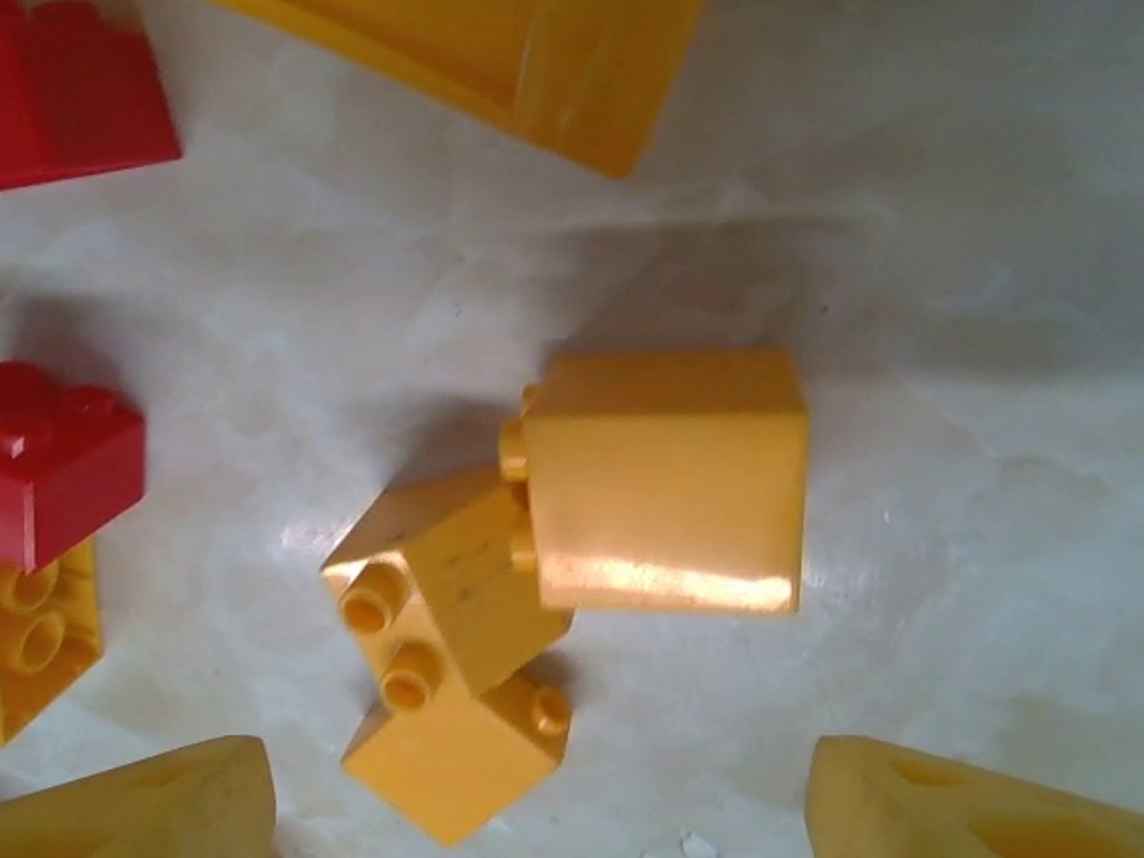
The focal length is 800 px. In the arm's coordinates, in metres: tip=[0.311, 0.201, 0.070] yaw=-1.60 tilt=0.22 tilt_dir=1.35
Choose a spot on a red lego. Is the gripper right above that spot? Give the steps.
Red lego: at (13, 458)
Going straight down, the gripper lands at: (582, 627)
Error right in the picture ≈ -0.099 m
Error up in the picture ≈ 0.020 m
Picture right, in the arm's axes = (cos(yaw), sin(yaw)) = (cos(-1.60), sin(-1.60)) = (-0.029, -1.000)
Picture up, in the arm's axes = (-sin(yaw), cos(yaw)) = (1.000, -0.029)
Move = error right · picture right + error up · picture up = -0.099 · (-0.029, -1.000) + 0.020 · (1.000, -0.029) = (0.023, 0.098) m
New position = tip + move = (0.311, 0.201) + (0.023, 0.098) = (0.334, 0.299) m
Length of the move = √(0.023² + 0.098²) = 0.101 m
Lined up (within 0.02 m)? 0.101 ≥ 0.02, so no
